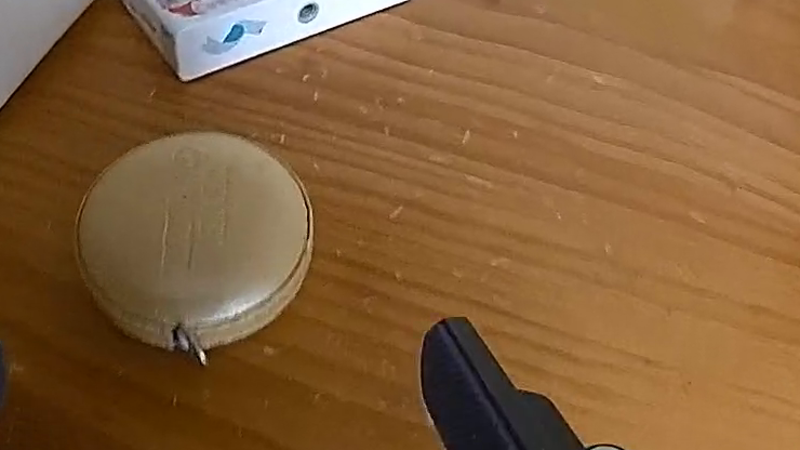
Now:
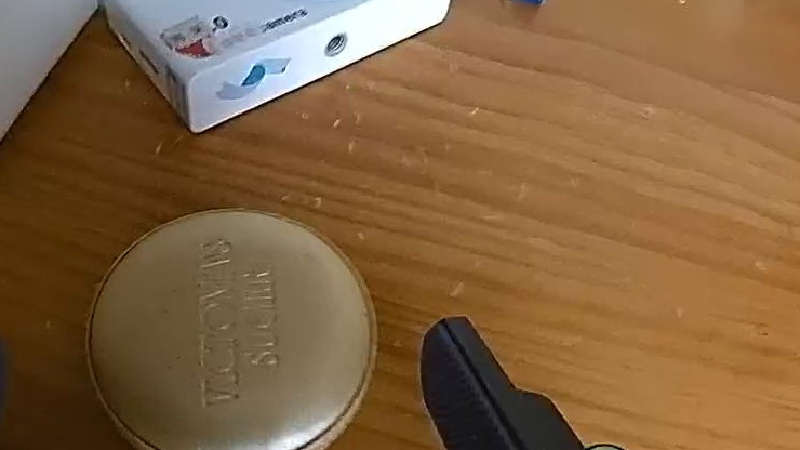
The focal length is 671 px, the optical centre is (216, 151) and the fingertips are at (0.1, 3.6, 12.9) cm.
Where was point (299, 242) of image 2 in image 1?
[256, 158]
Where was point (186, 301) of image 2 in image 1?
[156, 199]
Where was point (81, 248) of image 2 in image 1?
[80, 167]
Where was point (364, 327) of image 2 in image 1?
[304, 227]
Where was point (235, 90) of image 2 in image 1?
[217, 45]
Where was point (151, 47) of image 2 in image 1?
[150, 9]
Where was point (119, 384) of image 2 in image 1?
[97, 263]
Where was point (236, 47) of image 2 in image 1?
[218, 8]
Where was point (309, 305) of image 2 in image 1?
[258, 206]
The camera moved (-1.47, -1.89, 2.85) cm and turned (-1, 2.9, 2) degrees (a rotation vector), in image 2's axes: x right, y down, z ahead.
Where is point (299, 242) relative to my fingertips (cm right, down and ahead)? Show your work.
Match in image 1: (256, 158)
Lens distortion: small
Corrected for the turn = (256, 158) rotated by (1, -2.9, -2) degrees = (222, 145)
Parallax in y = 145 - 242 = -97 px
Pixels from centre = 145 - 151 = -6 px
Depth = (focal length × move down - pixels from centre × move ahead) / parallax = (671 × (-1.89) - (-6) × 2.85) / (-97) = (-1268.19 - (-17.1)) / (-97) = -1251.09 / (-97) = 12.9 cm
Right of the camera = (x - centre x) × depth / focal length = (299 - 216) × 12.9 / 671 = 1.6 cm
Down from the camera = (y - centre y) × depth / focal length = (242 - 151) × 12.9 / 671 = 1.7 cm
From the fingertips = (right, down, depth) - fingertips = (1.6, 1.7, 12.9) - (0.1, 3.6, 12.9) = (1.5, -1.9, 0.0) cm
If I closed now, would that point be between the fingertips? no
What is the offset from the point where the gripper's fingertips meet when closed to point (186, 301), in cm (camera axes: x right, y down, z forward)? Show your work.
Match in image 1: (156, 199)
Lens distortion: small
Corrected for the turn = (156, 199) rotated by (1, -2.9, -2) degrees = (123, 190)
Parallax in y = 190 - 301 = -111 px
Pixels from centre = 190 - 151 = 39 px
Depth = (focal length × move down - pixels from centre × move ahead) / parallax = (671 × (-1.89) - 39 × 2.85) / (-111) = (-1268.19 - 111.15) / (-111) = -1379.34 / (-111) = 12.4 cm
Right of the camera = (x - centre x) × depth / focal length = (186 - 216) × 12.4 / 671 = -0.6 cm
Down from the camera = (y - centre y) × depth / focal length = (301 - 151) × 12.4 / 671 = 2.8 cm
From the fingertips = (right, down, depth) - fingertips = (-0.6, 2.8, 12.4) - (0.1, 3.6, 12.9) = (-0.7, -0.8, -0.5) cm
If I closed now, would that point be between the fingertips? yes
